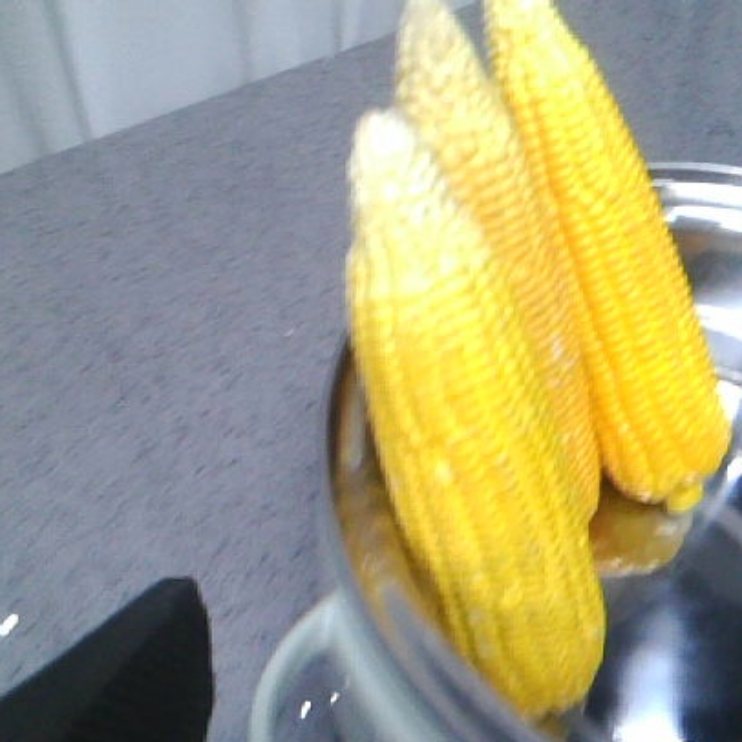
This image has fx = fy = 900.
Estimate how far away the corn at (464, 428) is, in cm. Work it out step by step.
Real size ≈ 17.7 cm
Edge pixels: (373, 114), (546, 711)
Size in pixels = √((546 - 373)² + (711 - 114)²) = 622 px
Depth = focal length · real size / size in pixels = 900 · 17.7 / 622 = 25.6 cm
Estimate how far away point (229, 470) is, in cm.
41.2
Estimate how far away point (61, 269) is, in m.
0.489
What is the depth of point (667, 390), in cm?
30.7
